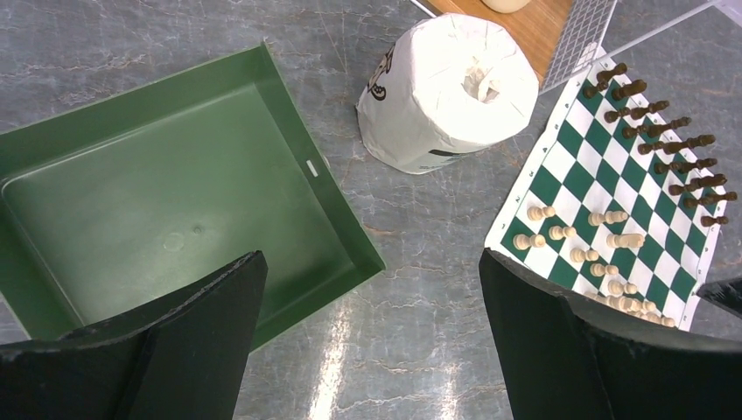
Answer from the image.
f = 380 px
1. What is the fingertip distance to the board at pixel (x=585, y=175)?
A. 0.615 meters
B. 0.946 meters
C. 0.399 meters
D. 1.457 meters
C
2. Measure the gap from the fingertips to the paper-wrapped white toilet roll.
A. 0.276 meters
B. 0.149 meters
B
